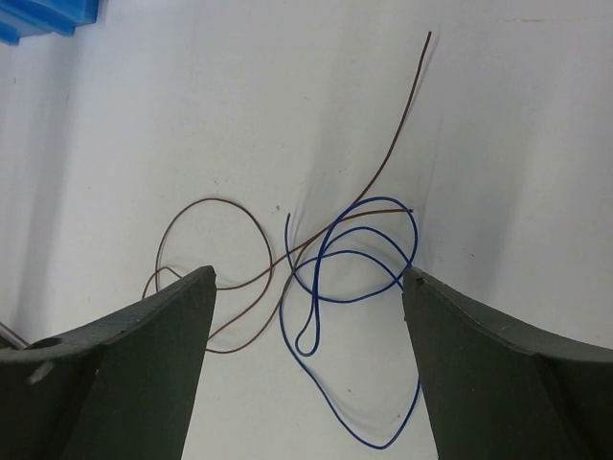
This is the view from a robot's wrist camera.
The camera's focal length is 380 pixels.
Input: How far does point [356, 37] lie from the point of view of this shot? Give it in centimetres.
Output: Approximately 26.8 centimetres.
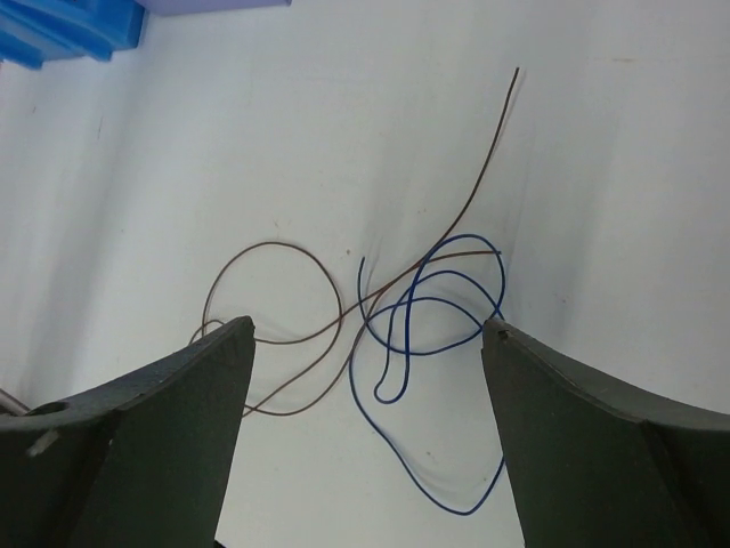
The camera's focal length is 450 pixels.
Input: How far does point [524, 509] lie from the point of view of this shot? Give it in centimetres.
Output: Approximately 11.0 centimetres.
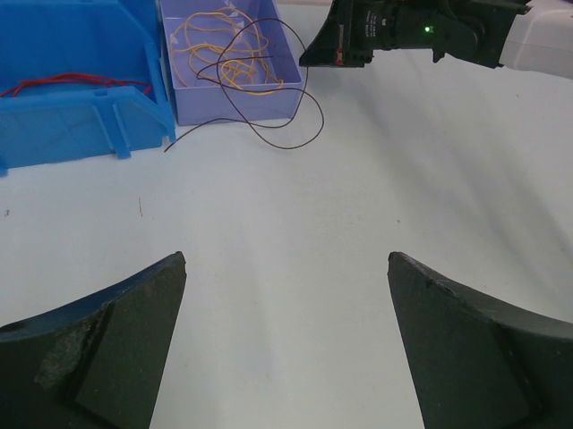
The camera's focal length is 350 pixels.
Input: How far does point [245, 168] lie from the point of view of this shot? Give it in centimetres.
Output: Approximately 47.0 centimetres.
